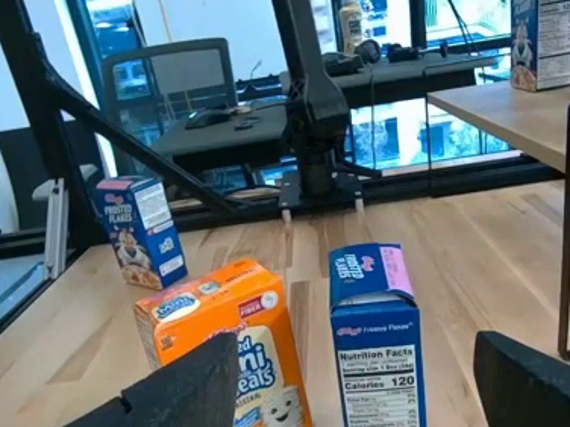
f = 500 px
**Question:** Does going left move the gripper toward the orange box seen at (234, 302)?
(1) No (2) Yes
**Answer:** 2

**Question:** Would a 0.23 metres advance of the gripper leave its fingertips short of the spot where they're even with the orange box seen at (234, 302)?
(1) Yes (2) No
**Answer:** 2

